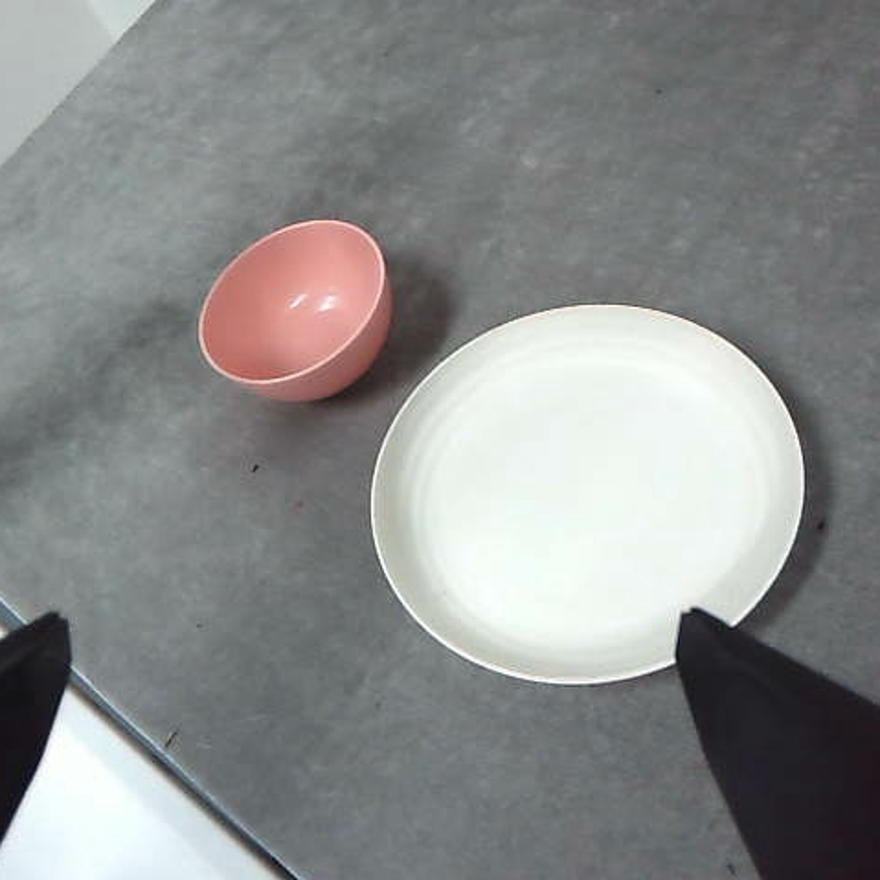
### To drag the white plate @ (588, 478) away from the centre of the photo, which way should it be pulled, left or right?
right

### After a top-bottom mirror of this image, would the bowl @ (294, 320) sit in the left or right half?
left

